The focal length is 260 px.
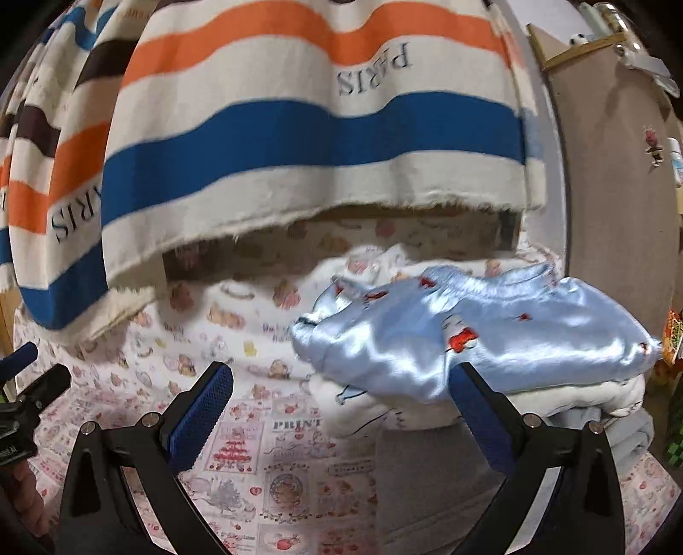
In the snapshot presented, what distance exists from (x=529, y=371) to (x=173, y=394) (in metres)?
0.403

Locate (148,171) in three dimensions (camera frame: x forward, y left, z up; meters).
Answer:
(0.168, 0.170, 0.102)

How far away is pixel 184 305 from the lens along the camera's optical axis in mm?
270

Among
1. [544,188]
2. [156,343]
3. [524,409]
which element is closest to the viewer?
[524,409]

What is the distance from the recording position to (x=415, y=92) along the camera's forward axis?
19.6 centimetres

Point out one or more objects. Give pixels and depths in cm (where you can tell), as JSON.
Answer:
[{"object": "printed sheet", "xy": [273, 431], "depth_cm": 23.9}, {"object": "pants", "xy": [478, 333], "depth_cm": 12.8}, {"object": "beige panel", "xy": [615, 184]}]

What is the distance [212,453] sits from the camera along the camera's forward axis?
0.656ft

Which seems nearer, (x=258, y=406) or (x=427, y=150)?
(x=427, y=150)

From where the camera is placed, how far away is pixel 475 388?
84 mm

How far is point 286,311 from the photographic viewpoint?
0.287m

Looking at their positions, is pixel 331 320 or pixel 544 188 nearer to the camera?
pixel 331 320

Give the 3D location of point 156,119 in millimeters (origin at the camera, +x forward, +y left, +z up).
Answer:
(158, 170, 155)

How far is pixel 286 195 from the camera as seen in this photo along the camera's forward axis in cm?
20.1

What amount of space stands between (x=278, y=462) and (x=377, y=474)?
3.55 inches

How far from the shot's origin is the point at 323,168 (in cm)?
23.6

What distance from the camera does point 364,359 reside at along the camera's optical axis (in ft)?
0.462

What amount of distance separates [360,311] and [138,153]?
23.3 centimetres

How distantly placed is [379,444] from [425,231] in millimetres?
307
